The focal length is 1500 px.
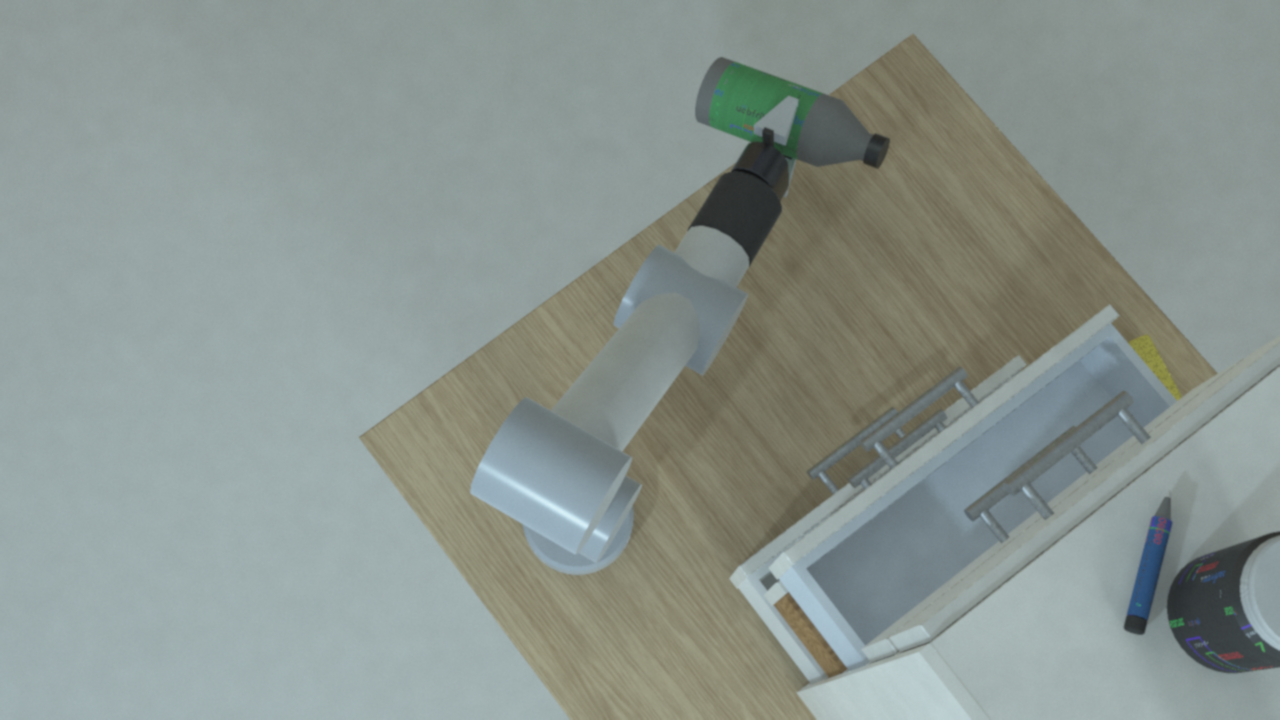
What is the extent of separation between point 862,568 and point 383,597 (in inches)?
44.35

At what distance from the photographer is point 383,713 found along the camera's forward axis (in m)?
2.160

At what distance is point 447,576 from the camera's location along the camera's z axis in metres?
2.214

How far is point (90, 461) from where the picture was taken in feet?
7.354

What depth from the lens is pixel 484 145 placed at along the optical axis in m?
2.393

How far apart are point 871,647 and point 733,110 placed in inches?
21.19

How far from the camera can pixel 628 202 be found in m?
2.376

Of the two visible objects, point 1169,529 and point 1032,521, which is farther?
point 1032,521

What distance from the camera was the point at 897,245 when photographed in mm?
1562

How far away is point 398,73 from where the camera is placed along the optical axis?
2421mm

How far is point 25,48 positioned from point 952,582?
1.921 m

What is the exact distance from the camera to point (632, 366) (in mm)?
1173

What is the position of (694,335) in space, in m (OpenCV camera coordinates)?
(0.046, -0.021, 1.256)

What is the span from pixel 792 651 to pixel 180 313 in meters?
1.282

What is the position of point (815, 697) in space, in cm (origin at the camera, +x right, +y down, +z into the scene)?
(15.9, 30.6, 135.9)

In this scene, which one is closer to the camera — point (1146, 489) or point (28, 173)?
point (1146, 489)

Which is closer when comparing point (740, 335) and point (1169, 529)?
point (1169, 529)
